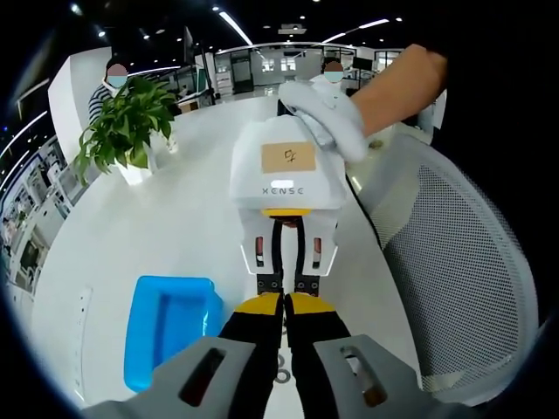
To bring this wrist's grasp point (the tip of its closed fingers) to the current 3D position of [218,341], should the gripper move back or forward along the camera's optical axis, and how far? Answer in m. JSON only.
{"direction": "back", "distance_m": 0.062}

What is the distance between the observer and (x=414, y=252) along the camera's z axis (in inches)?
8.87

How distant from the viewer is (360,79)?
12.874 feet

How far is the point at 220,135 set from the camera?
0.688 meters

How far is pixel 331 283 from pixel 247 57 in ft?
20.507

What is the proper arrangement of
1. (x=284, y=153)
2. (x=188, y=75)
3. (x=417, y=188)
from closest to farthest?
(x=284, y=153) → (x=417, y=188) → (x=188, y=75)

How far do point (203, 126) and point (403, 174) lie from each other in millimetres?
958

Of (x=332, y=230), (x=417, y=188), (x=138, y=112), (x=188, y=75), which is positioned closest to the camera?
(x=332, y=230)

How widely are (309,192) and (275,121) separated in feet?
0.134

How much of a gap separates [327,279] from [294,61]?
6.275m

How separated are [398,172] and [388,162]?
0.028m

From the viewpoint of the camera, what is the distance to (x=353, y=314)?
193mm

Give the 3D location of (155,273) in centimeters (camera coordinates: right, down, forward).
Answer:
(-21.7, 10.8, 24.7)

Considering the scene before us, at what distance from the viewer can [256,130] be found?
0.092 metres

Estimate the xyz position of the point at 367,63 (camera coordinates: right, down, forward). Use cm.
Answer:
(224.7, -391.9, 335.2)

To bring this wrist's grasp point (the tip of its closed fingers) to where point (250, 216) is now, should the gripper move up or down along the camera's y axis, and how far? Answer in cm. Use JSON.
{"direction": "up", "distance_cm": 5.3}

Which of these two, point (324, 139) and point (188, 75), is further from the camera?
point (188, 75)

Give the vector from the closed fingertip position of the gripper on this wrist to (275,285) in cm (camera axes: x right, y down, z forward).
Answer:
(-1.0, 0.9, 3.9)

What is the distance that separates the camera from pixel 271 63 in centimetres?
435.8

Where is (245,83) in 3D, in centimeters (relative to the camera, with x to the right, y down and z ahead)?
(-117.1, -401.3, 475.2)

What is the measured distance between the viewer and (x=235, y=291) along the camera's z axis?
9.05 inches

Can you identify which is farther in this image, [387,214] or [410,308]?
[387,214]

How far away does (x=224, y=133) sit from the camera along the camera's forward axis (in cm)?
69.7

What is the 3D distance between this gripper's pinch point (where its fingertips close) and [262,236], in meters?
0.057

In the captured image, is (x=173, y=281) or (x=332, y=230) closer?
(x=332, y=230)

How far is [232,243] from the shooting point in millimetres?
291
